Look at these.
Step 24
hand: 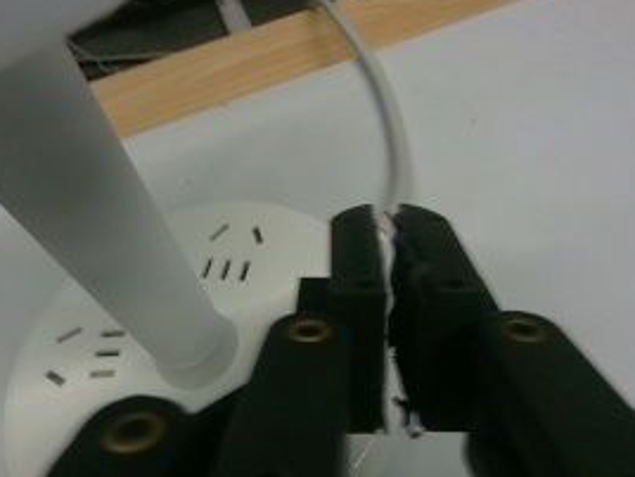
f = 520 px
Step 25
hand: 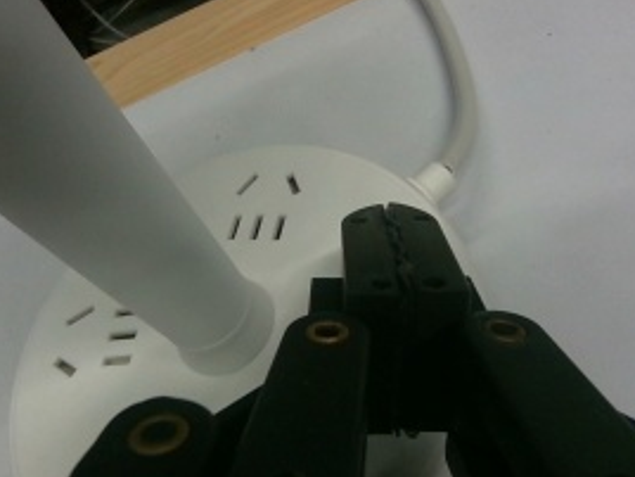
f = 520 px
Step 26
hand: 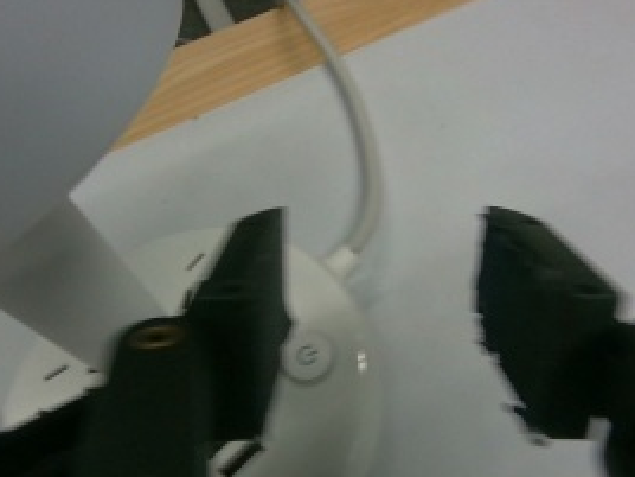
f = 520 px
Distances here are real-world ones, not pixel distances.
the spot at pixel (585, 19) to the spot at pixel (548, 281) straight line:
24 cm
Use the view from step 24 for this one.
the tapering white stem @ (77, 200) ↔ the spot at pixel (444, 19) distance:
29 cm
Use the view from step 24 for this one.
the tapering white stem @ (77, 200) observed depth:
9 cm
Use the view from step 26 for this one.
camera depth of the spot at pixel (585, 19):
26 cm
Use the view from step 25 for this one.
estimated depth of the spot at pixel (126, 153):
8 cm
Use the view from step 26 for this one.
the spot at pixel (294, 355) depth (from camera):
15 cm
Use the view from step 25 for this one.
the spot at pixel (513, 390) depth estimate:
6 cm
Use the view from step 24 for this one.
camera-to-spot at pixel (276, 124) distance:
25 cm
